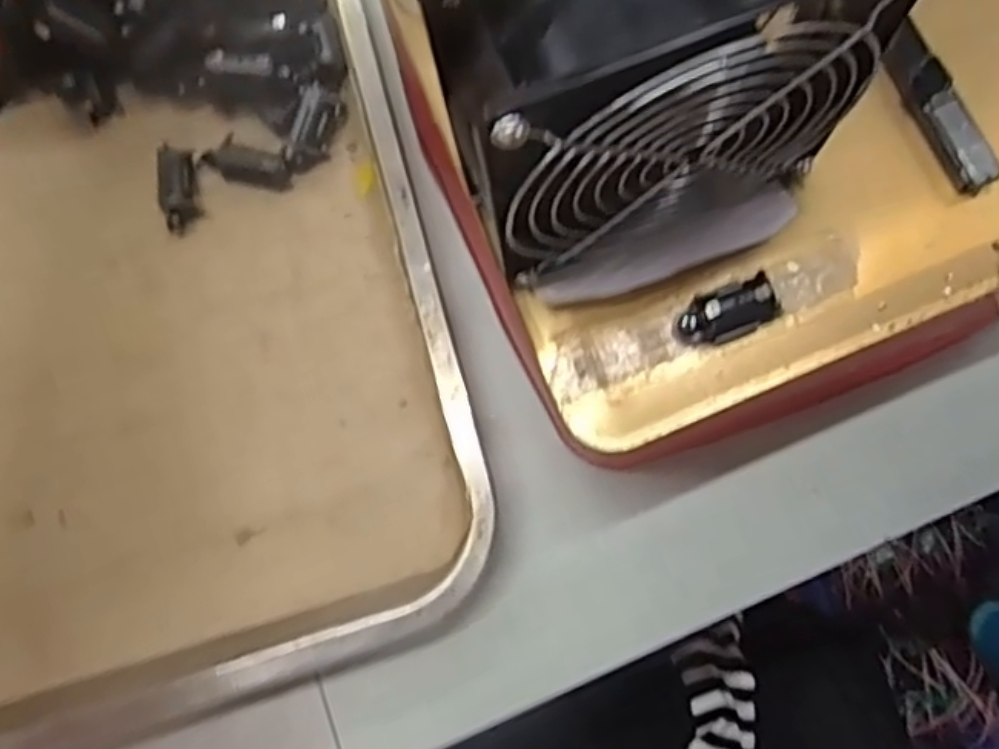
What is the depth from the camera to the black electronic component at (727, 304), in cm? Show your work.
Opposite edges: (673, 334), (776, 294)
Physical span parallel to the image plane ≈ 3.7 cm
Apparent span = √((776 - 673)² + (334 - 294)²) = 110 px
Focal length ≈ 860 px
Depth = focal length · physical span / apparent span = 860 · 3.7 / 110 = 28.9 cm
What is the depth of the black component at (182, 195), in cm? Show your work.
Opposite edges: (172, 146), (182, 235)
Physical span parallel to the image plane ≈ 3.7 cm
Apparent span = √((182 - 172)² + (235 - 146)²) = 90 px
Depth = focal length · physical span / apparent span = 860 · 3.7 / 90 = 35.4 cm
